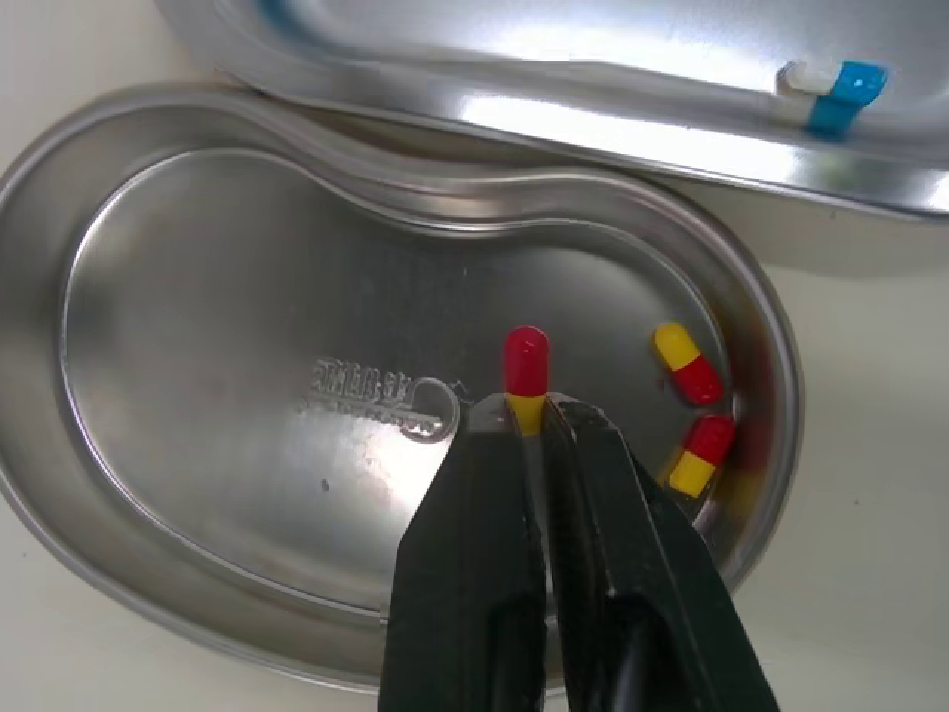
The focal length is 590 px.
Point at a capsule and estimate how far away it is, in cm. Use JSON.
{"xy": [693, 374], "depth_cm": 13.0}
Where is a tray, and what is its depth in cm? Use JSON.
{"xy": [258, 307], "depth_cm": 15.0}
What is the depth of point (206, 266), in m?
0.151
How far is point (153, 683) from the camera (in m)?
0.161
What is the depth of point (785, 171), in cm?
11.1
